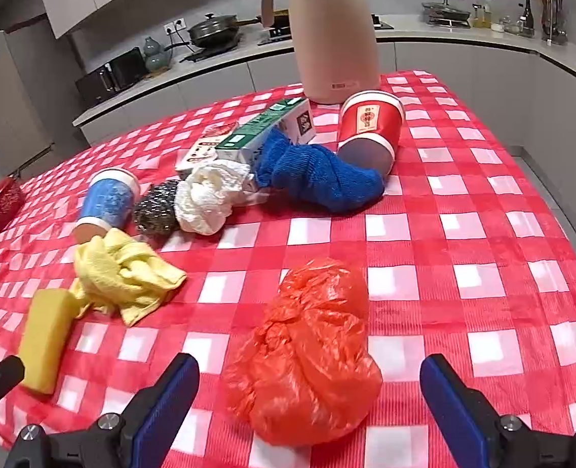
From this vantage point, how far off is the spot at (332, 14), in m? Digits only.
0.349
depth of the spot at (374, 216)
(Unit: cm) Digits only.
25.3
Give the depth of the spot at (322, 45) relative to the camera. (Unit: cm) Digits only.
38.5
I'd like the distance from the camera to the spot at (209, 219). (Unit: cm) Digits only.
26.5
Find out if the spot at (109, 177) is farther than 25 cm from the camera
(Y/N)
Y
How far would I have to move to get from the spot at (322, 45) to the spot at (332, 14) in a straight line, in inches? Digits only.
2.0
